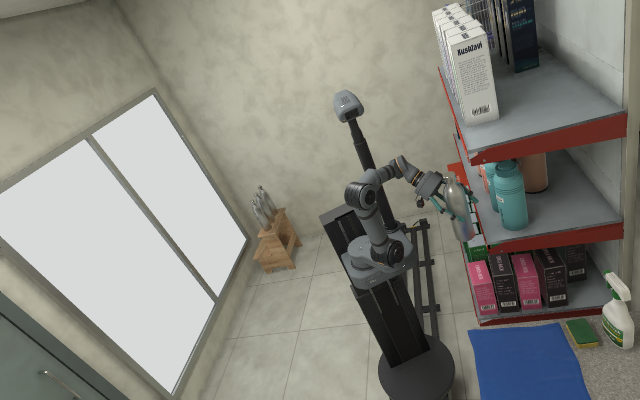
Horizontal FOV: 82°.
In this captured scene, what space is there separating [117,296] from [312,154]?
1.935 m

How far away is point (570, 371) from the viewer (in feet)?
3.992

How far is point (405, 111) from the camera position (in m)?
3.055

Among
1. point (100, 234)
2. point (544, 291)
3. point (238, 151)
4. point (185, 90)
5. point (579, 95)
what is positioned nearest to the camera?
point (579, 95)

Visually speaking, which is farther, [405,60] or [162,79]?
[162,79]

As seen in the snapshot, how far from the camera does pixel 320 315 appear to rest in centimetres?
302.8

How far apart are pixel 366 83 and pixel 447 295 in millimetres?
1757

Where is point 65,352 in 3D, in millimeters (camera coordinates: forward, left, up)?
(1977, 1366, -819)

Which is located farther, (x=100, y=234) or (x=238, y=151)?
(x=238, y=151)

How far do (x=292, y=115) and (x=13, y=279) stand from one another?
221.8 cm

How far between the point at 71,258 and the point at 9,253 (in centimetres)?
33.4

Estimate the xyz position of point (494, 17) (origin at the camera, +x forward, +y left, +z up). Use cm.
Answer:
(163.1, -77.3, 80.8)

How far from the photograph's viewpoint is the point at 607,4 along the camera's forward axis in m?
0.990

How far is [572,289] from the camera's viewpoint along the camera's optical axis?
1.553 m

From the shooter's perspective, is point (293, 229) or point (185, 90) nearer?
point (185, 90)

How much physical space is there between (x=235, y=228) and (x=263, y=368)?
1.430 m

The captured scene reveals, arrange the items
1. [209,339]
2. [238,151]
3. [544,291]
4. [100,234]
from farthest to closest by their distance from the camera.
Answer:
[238,151]
[209,339]
[100,234]
[544,291]

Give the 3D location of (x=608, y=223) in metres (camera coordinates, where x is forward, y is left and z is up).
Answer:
(1.242, -0.973, -0.079)

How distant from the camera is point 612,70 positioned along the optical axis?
105.0 cm

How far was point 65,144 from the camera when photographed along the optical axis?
2239mm

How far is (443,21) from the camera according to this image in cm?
144.7

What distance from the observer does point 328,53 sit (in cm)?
288.8

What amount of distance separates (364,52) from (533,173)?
1820 mm
